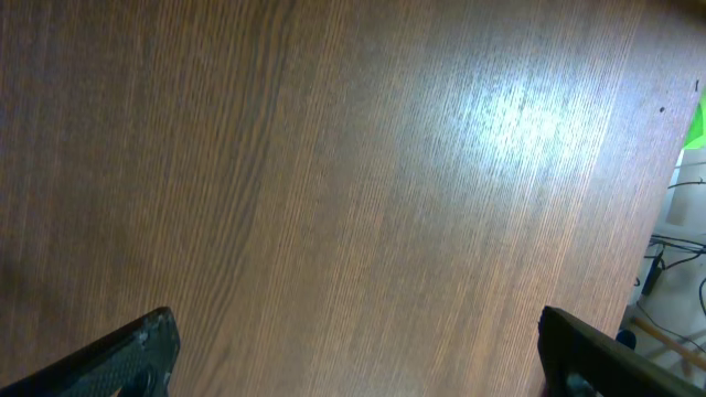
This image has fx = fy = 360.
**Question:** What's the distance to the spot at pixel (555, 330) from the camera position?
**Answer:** 8.7 centimetres

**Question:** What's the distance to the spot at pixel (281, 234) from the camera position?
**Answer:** 28.0 centimetres

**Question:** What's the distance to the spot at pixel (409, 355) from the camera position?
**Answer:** 32.1 centimetres

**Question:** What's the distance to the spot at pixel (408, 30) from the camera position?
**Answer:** 27.3 centimetres

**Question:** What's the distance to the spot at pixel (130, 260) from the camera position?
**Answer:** 26.0 centimetres

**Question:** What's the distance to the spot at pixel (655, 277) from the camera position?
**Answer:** 135.5 centimetres

